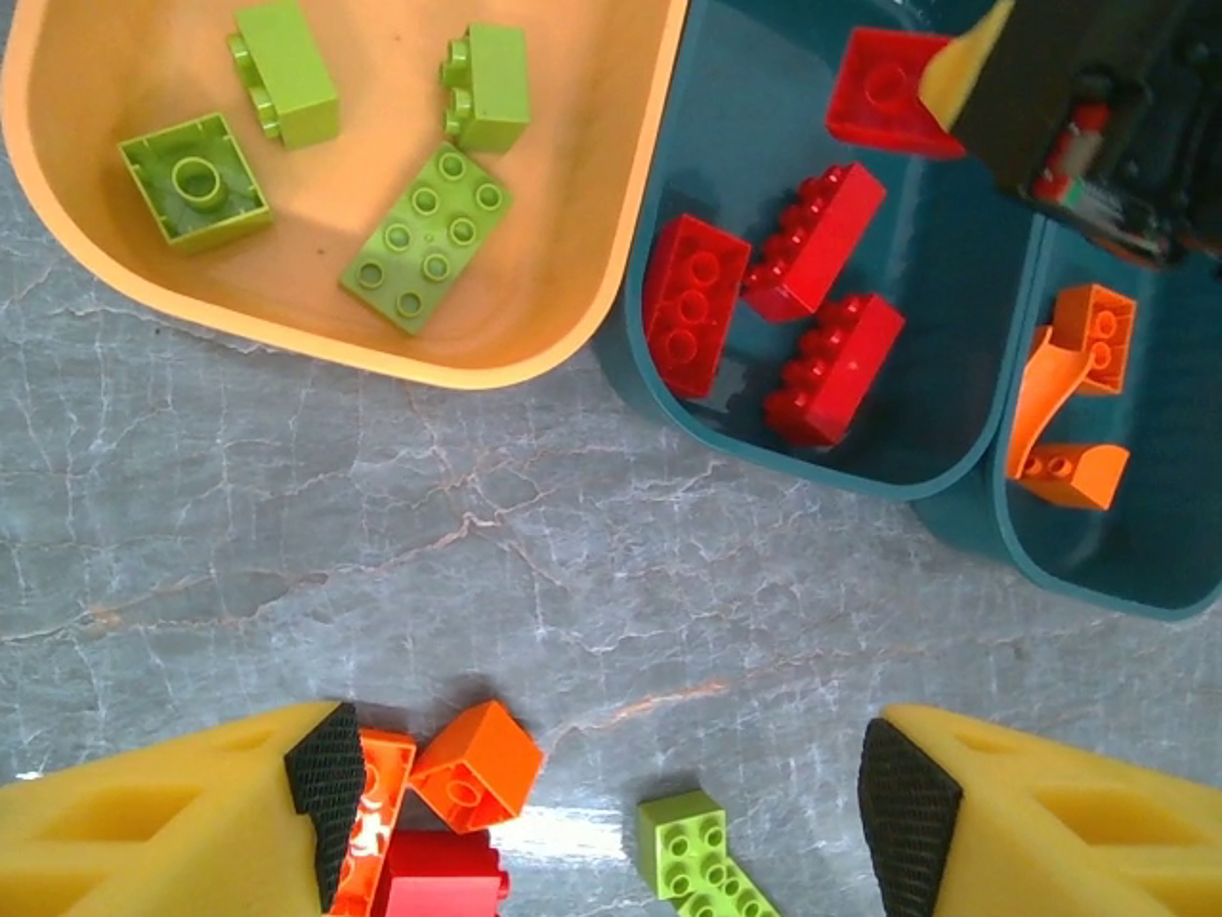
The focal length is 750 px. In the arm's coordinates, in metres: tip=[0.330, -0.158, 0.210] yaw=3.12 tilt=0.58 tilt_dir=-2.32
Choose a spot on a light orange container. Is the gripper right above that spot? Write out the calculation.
Light orange container: at (100, 75)
Spot straight below the gripper: (400, 545)
Offset right in the picture ≈ -0.086 m
Offset up in the picture ≈ 0.145 m
Picture right, in the arm's axes = (cos(yaw), sin(yaw)) = (cos(3.12), sin(3.12)) = (-1.000, 0.022)
Picture up, in the arm's axes = (-sin(yaw), cos(yaw)) = (-0.022, -1.000)
Move = offset right × picture right + offset up × picture up = -0.086 × (-1.000, 0.022) + 0.145 × (-0.022, -1.000) = (0.083, -0.147) m
New position = tip + move = (0.330, -0.158) + (0.083, -0.147) = (0.413, -0.305) m
Length of the move = √(0.083² + (-0.147)²) = 0.169 m
Lined up (within 0.02 m)? 0.169 ≥ 0.02, so no
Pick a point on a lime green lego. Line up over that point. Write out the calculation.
Lime green lego: at (273, 48)
Spot straight below the gripper: (400, 545)
Offset right in the picture ≈ -0.039 m
Offset up in the picture ≈ 0.157 m
Picture right, in the arm's axes = (cos(yaw), sin(yaw)) = (cos(3.12), sin(3.12)) = (-1.000, 0.022)
Picture up, in the arm's axes = (-sin(yaw), cos(yaw)) = (-0.022, -1.000)
Move = offset right × picture right + offset up × picture up = -0.039 × (-1.000, 0.022) + 0.157 × (-0.022, -1.000) = (0.036, -0.158) m
New position = tip + move = (0.330, -0.158) + (0.036, -0.158) = (0.366, -0.316) m
Length of the move = √(0.036² + (-0.158)²) = 0.162 m
Lined up already (within 0.02 m)? 0.162 ≥ 0.02, so no
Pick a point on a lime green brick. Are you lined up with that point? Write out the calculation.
Lime green brick: at (485, 75)
Spot straight below the gripper: (400, 545)
Offset right in the picture ≈ 0.026 m
Offset up in the picture ≈ 0.159 m
Picture right, in the arm's axes = (cos(yaw), sin(yaw)) = (cos(3.12), sin(3.12)) = (-1.000, 0.022)
Picture up, in the arm's axes = (-sin(yaw), cos(yaw)) = (-0.022, -1.000)
Move = offset right × picture right + offset up × picture up = 0.026 × (-1.000, 0.022) + 0.159 × (-0.022, -1.000) = (-0.029, -0.158) m
New position = tip + move = (0.330, -0.158) + (-0.029, -0.158) = (0.301, -0.316) m
Length of the move = √((-0.029)² + (-0.158)²) = 0.161 m
Lined up (within 0.02 m)? 0.161 ≥ 0.02, so no
